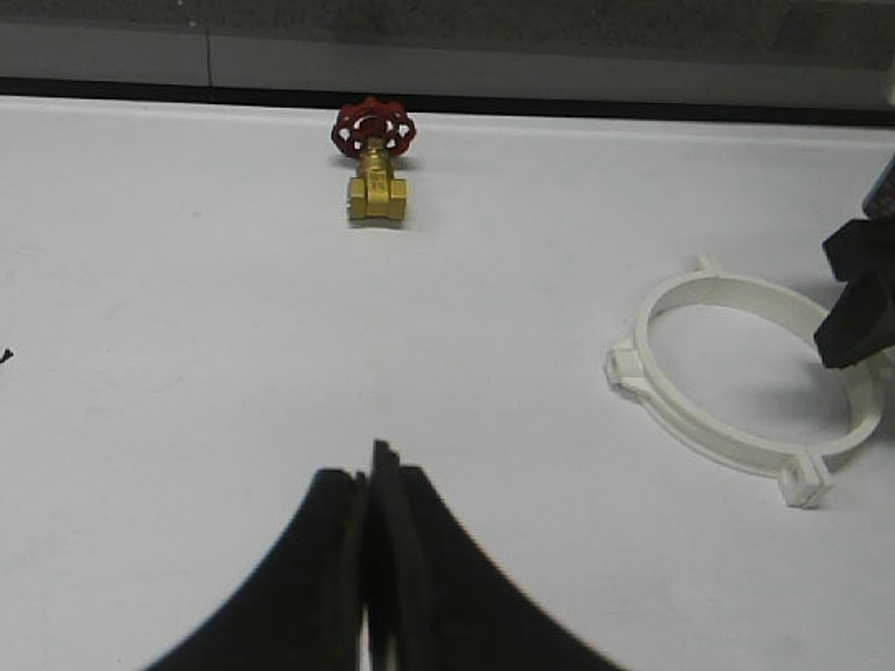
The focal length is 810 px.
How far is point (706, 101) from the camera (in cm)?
58.8
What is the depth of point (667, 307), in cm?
45.4
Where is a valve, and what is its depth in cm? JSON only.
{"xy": [373, 131], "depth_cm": 50.6}
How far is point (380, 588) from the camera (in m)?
0.11
